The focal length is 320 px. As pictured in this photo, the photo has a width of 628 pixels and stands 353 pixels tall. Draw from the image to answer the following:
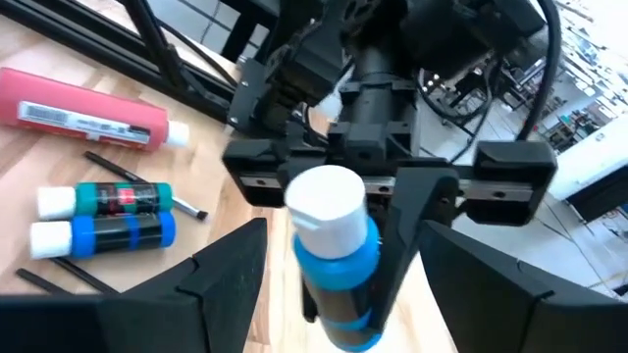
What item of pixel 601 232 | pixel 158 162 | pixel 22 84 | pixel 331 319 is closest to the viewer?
pixel 331 319

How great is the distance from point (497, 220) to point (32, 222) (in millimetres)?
344

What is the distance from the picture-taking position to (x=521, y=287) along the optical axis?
6.2cm

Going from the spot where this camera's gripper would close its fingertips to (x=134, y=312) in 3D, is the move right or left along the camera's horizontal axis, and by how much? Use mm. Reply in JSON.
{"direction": "left", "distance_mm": 34}

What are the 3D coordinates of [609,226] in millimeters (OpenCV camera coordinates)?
(4164, 688, 4439)

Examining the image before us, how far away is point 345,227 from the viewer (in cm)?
10.5

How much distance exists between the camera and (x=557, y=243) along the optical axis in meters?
3.858

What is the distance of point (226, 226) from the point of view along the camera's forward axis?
1.190 feet

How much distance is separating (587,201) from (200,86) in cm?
580.3

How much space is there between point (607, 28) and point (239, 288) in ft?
18.931

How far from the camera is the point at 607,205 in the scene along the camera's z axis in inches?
172.70

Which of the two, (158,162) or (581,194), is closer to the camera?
(158,162)

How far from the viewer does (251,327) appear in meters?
0.306

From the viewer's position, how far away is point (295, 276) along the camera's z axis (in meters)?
0.375

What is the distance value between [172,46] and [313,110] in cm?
31.1

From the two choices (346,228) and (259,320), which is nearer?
(346,228)

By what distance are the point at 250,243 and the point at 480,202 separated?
6.01 inches

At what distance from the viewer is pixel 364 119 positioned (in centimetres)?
19.7

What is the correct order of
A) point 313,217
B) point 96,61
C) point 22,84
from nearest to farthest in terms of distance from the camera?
1. point 313,217
2. point 22,84
3. point 96,61

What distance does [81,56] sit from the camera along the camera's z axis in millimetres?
395

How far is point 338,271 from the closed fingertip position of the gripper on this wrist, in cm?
1.6

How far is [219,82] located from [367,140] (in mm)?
390

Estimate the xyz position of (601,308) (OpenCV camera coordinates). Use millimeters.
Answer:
(46, 21, 51)

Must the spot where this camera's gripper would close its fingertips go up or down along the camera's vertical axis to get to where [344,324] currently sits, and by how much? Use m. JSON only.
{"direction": "down", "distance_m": 0.045}

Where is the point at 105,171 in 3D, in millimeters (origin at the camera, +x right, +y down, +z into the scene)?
(-211, -7, 319)

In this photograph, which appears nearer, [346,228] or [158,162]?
[346,228]

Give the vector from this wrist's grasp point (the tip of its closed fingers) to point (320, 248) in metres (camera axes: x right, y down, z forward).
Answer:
(-0.008, 0.006, 0.003)
